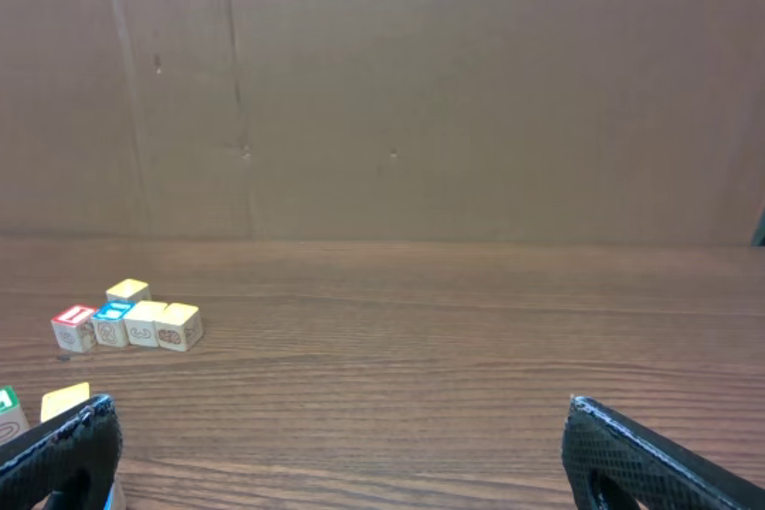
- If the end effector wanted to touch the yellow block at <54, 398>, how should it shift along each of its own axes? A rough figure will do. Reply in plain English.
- The TCP reaches the yellow block at <54, 398> after a tool-frame translation of 20cm to the left, 16cm down and 18cm forward.
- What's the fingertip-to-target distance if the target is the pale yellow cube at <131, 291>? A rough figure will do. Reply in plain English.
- It measures 42cm.
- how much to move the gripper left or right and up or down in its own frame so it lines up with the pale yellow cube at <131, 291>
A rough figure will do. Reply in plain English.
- The gripper should go 21cm to the left and 15cm down.
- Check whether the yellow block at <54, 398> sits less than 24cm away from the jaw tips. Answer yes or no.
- No.
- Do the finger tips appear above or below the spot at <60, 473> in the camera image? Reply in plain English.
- In the camera image, the finger tips are above the spot at <60, 473>.
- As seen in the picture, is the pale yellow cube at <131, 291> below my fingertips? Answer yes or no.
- No.
